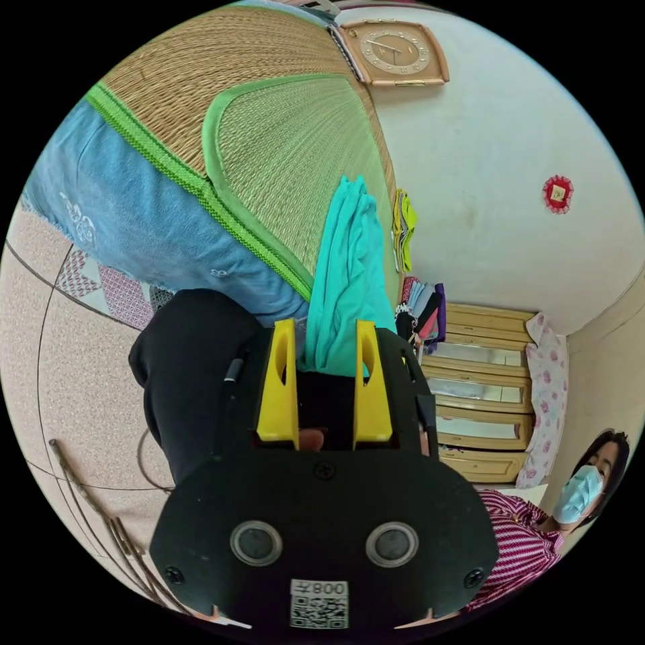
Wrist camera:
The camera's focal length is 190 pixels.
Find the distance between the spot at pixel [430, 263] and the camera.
1.328 m
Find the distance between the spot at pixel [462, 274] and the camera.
1.308 m
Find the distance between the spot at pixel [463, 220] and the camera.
0.854 m
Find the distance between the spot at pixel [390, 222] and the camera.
0.718 m
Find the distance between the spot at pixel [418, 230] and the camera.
1.064 m
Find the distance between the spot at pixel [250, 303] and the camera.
0.231 m
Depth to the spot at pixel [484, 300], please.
1.507 m
